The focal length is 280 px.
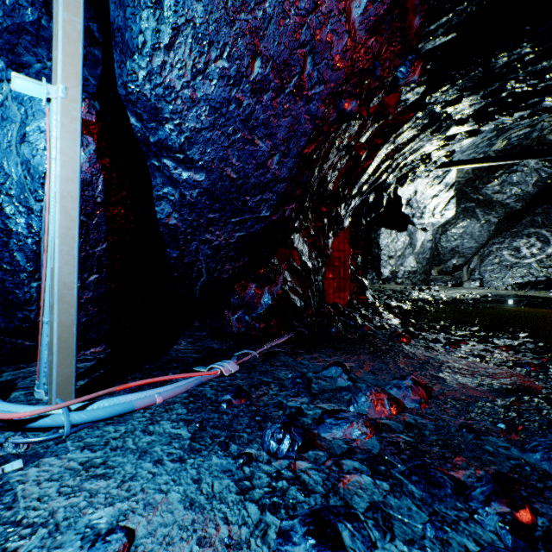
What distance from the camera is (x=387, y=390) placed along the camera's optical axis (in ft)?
6.51

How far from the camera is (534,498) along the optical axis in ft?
3.49

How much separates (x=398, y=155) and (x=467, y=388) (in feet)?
12.5

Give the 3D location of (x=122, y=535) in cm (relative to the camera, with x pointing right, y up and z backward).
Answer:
(-50, -85, -91)

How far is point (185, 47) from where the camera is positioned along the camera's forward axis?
5.84 feet

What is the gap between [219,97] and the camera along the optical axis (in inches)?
80.1

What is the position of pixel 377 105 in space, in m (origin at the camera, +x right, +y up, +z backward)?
(0.98, 1.64, -2.66)

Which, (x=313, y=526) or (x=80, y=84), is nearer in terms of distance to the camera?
(x=313, y=526)

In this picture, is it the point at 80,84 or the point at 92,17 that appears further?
the point at 92,17

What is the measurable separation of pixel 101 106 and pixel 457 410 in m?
3.41

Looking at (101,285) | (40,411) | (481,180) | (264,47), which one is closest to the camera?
(40,411)

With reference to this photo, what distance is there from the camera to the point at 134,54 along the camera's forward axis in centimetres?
176

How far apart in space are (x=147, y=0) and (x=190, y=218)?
156 centimetres

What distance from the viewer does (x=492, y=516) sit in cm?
96

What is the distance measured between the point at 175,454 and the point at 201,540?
0.49 metres

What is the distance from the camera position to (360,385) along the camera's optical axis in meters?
2.21

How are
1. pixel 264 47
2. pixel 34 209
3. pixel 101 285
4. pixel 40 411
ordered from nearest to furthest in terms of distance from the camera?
pixel 40 411 < pixel 264 47 < pixel 34 209 < pixel 101 285

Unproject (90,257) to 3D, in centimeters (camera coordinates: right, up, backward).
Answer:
(-170, 17, -252)

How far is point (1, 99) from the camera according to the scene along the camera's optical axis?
1.94 meters

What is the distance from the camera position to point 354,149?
3264 millimetres

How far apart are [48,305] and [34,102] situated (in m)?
1.46

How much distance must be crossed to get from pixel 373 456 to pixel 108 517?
114 cm

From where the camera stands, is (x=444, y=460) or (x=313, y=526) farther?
(x=444, y=460)
